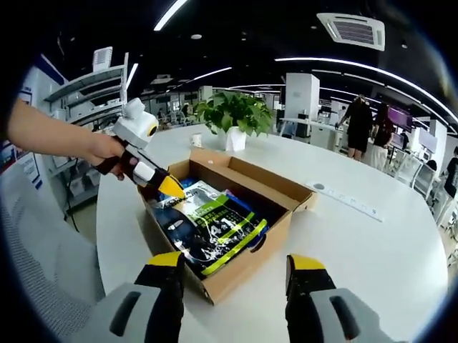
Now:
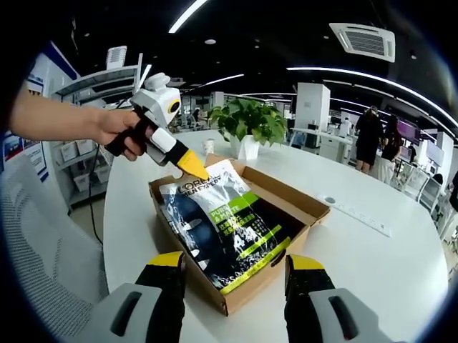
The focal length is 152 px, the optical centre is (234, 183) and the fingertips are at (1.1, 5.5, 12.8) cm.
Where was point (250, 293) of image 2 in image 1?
[233, 280]
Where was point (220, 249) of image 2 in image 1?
[199, 238]
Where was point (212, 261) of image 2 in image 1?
[193, 249]
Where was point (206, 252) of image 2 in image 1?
[187, 242]
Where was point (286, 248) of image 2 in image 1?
[266, 233]
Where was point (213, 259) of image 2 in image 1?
[193, 247]
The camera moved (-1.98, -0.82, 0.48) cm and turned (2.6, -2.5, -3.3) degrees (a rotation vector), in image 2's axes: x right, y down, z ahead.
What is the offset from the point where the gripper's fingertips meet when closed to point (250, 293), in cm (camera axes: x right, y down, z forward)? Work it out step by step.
In image 1: (233, 280)
Lens distortion: too large to triangulate
Depth by eye ≈ 14.4 cm
Right of the camera ≈ 2.0 cm
Down from the camera ≈ 13.0 cm
From the fingertips = (right, down, depth) - fingertips = (2.0, 13.0, 14.4) - (1.1, 5.5, 12.8) = (0.9, 7.5, 1.6) cm
Would the fingertips close on that exact spot? no
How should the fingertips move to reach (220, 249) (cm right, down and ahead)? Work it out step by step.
In image 1: (199, 238)
Lens distortion: small
With the camera's turn undone = (199, 238) rotated by (-2.6, 2.5, 3.3) degrees = (202, 243)
Disparity in x = 202 - 220 = -18 px
Pixels from centre = 202 - 234 = -32 px
Depth = (focal length × move right - pixels from centre × move ahead) / disparity = (152 × (-1.98) - (-32) × 0.48) / (-18) = (-300.96 - (-15.36)) / (-18) = -285.6 / (-18) = 15.9 cm
Right of the camera ≈ -1.6 cm
Down from the camera ≈ 7.5 cm
From the fingertips = (right, down, depth) - fingertips = (-1.6, 7.5, 15.9) - (1.1, 5.5, 12.8) = (-2.7, 2.0, 3.1) cm
Would the fingertips close on that exact spot? no
